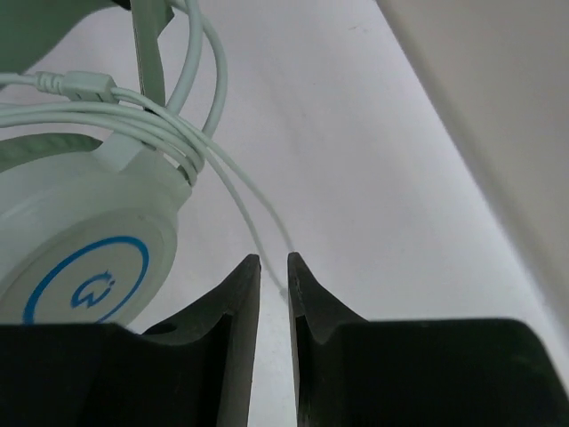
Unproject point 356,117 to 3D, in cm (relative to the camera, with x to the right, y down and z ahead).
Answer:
(10.5, -14.8, 53.0)

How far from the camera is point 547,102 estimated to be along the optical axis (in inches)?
16.45

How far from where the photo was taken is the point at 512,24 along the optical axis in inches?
16.50

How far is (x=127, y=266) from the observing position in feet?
0.52

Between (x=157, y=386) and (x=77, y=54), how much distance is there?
1.923ft

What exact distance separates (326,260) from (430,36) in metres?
0.38

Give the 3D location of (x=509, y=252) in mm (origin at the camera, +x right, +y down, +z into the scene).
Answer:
(324, 52, 504)

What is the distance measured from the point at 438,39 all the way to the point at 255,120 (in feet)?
0.99

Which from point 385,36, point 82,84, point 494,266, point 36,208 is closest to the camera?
point 36,208

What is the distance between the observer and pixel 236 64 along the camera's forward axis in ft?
1.73

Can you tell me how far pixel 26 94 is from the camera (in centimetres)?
46.5

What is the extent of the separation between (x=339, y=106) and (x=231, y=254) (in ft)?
0.91

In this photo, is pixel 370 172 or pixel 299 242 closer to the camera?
pixel 299 242

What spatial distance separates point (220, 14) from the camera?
547mm

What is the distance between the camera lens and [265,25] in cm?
55.4

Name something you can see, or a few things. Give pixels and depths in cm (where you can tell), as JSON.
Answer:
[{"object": "cable", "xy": [233, 163]}, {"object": "cup", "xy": [80, 240], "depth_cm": 13.0}]

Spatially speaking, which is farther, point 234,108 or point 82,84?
point 234,108

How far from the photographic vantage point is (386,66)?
0.57 meters
